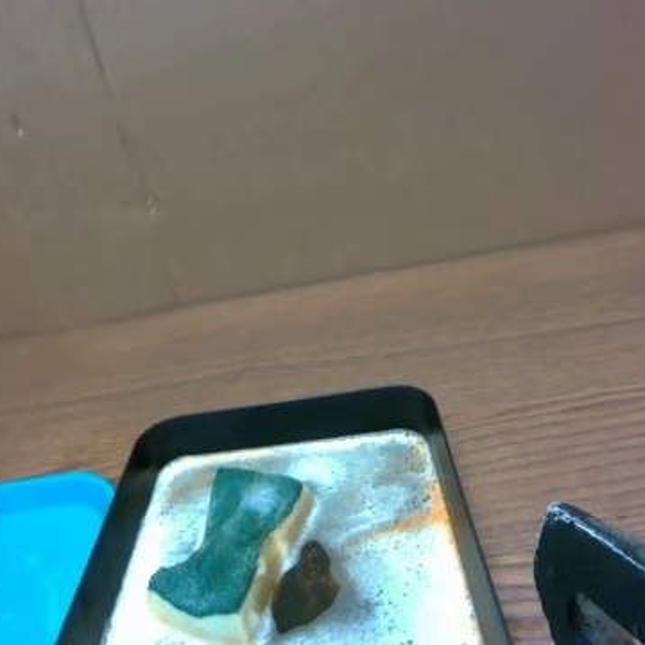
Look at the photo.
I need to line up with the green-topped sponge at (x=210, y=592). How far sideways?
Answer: 0.8 inches to the left
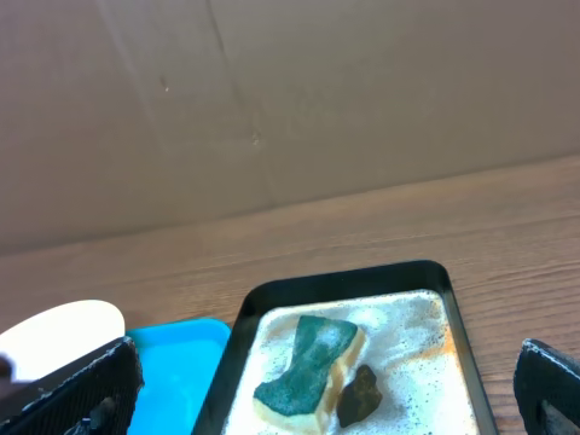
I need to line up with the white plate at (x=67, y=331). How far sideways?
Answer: 11.0 inches to the left
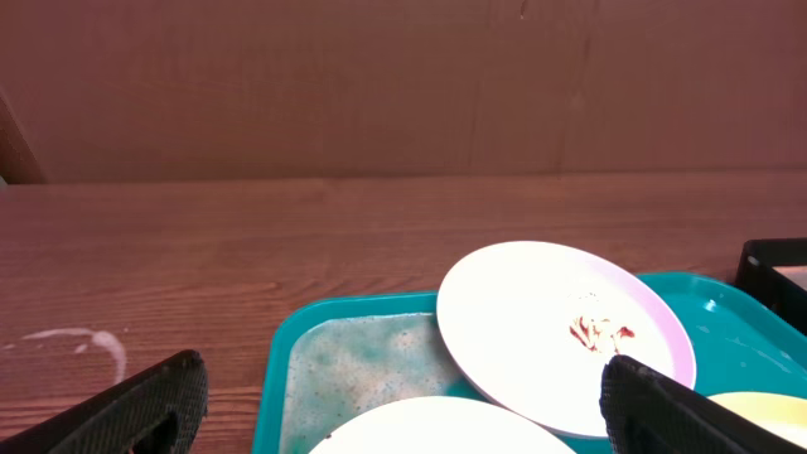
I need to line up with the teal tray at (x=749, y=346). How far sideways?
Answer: 11.0 inches to the right
